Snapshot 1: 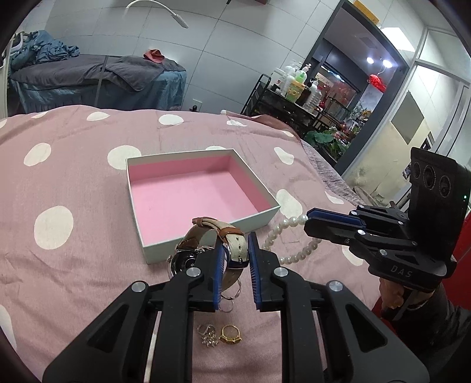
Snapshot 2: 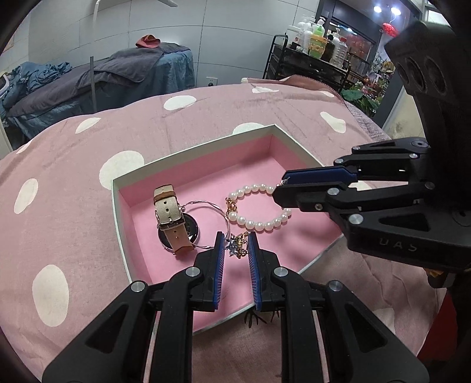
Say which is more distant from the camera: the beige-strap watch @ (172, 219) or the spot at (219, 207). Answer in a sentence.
The spot at (219, 207) is more distant.
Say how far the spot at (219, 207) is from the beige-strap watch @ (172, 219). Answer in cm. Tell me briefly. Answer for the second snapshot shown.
Around 7.5 cm.
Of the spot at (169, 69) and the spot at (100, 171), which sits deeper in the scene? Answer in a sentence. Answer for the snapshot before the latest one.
That's the spot at (169, 69).
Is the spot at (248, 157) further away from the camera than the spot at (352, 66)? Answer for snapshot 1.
no
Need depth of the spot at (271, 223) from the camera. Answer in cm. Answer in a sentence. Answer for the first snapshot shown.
It's about 29.8 cm away.
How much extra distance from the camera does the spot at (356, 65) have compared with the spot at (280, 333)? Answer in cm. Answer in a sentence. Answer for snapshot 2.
I'd say 281.9 cm.
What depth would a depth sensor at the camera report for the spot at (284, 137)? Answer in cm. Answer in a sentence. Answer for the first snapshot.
The spot at (284, 137) sits about 58.9 cm away.
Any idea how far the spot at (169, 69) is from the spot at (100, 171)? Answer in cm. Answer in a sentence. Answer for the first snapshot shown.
That's roughly 85.8 cm.
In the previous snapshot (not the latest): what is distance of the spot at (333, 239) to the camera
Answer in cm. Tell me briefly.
12.8 cm.
